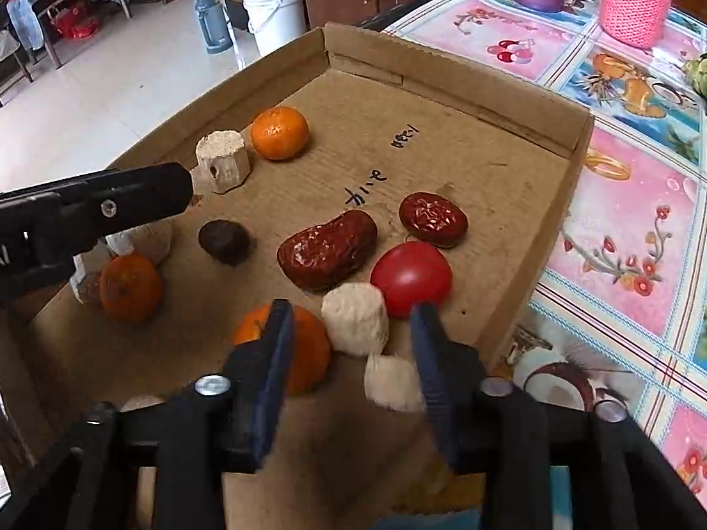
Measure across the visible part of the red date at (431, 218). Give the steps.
Physical span ≈ 3.2 cm
Edge pixels: (401, 203), (464, 234)
Apparent span = √((464 - 401)² + (234 - 203)²) = 70 px
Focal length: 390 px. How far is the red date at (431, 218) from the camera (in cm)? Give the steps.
Depth = focal length · physical span / apparent span = 390 · 3.2 / 70 = 17.8 cm
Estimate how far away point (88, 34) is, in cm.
281.3
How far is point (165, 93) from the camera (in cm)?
180.6
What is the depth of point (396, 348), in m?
0.151
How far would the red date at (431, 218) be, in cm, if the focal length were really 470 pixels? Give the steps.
Depth = focal length · physical span / apparent span = 470 · 3.2 / 70 = 21.5 cm
